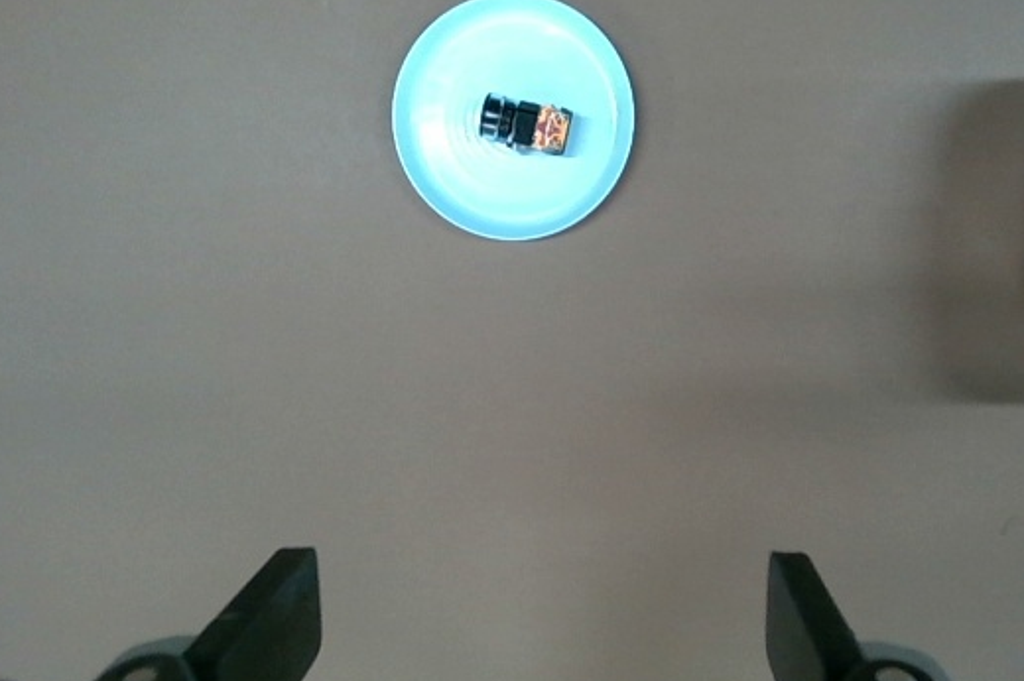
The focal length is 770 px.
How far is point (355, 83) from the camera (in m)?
0.598
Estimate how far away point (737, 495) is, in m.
0.638
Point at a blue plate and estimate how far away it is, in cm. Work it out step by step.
Location: (520, 46)
Edge pixels: (392, 116), (633, 116)
Span in pixels = 633 - 392 = 241 px
Actual span: about 18.4 cm
Depth = focal length * actual span / span in pixels = 770 * 18.4 / 241 = 58.8 cm
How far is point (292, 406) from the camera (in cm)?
63.6
